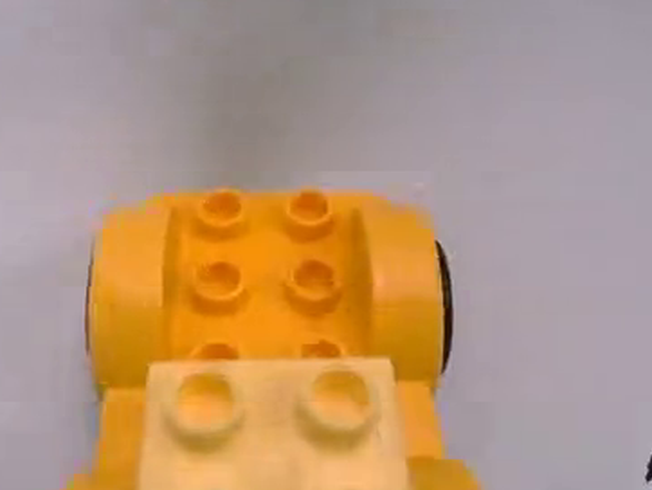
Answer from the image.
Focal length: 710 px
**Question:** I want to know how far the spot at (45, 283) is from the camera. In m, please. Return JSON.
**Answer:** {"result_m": 0.145}

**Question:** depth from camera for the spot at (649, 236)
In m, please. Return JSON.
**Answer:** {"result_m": 0.167}

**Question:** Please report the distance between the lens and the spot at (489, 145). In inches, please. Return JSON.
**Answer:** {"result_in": 7.2}

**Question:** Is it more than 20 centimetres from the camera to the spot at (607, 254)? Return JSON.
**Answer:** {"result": false}

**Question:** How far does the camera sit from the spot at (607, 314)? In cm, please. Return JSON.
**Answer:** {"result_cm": 15.2}

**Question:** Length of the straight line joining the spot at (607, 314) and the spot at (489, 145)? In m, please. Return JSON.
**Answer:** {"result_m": 0.054}

